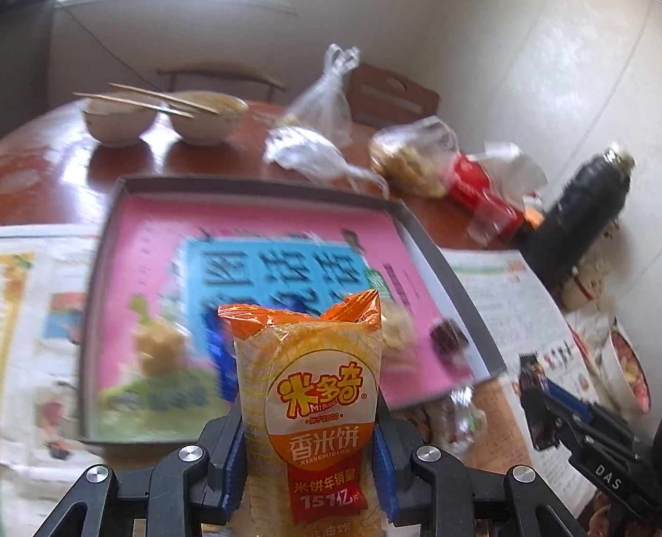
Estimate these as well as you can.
### Which sits closer to the camera, the orange-and-yellow plastic rice-cracker packet near (311, 432) or the spot at pixel (385, 123), in this frame? Answer in JSON.
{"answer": "orange-and-yellow plastic rice-cracker packet near (311, 432)"}

### Could you figure out which of the spot at pixel (188, 205) and the spot at pixel (493, 289) is farther away? Answer in JSON.
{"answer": "spot at pixel (493, 289)"}

### Tell me how far into the scene the spot at pixel (362, 393) sits, measured from the camera. Answer in centimeters. Answer in JSON.
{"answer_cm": 8.9}

### Which of the two, the spot at pixel (346, 56) or the spot at pixel (287, 222), is further from the camera? Answer in JSON.
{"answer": "spot at pixel (346, 56)"}

### Where along the depth axis is the spot at pixel (422, 55), counting from the camera, in centimeters? Answer in JSON.
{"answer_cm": 121.5}

### Could you tell me how far apart the orange-and-yellow plastic rice-cracker packet near (311, 432) and the spot at pixel (422, 55) really are, in centimeters? Answer in JSON.
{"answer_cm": 160.1}

